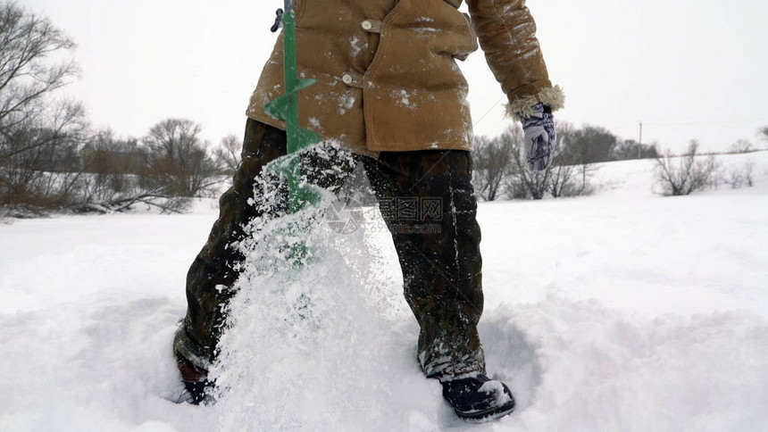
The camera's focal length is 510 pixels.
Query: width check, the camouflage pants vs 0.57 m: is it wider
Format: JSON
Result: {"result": true}
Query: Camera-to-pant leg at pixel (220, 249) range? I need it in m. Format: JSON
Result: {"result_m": 1.45}
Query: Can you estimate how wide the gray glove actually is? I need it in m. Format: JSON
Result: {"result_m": 0.10}
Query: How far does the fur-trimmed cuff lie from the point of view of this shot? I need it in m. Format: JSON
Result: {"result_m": 1.52}
